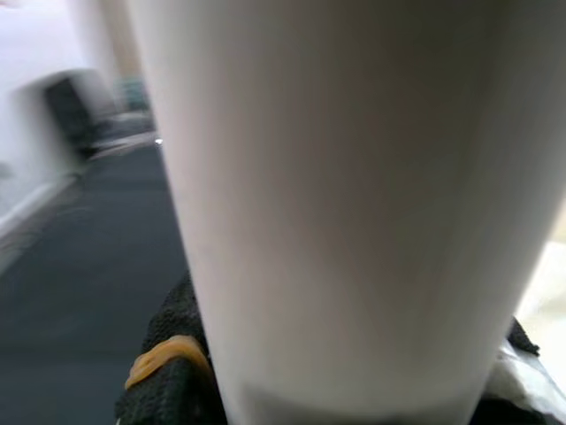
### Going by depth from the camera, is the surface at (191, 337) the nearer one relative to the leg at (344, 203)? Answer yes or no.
no

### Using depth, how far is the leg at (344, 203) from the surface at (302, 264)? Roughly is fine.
0.01 m

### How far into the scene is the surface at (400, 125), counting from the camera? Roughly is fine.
0.04 m

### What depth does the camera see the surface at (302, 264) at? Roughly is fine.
0.05 m

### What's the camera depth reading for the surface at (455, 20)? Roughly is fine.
0.03 m

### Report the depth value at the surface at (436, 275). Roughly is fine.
0.05 m

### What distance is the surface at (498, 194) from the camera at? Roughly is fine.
0.04 m

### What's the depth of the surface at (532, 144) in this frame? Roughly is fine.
0.04 m

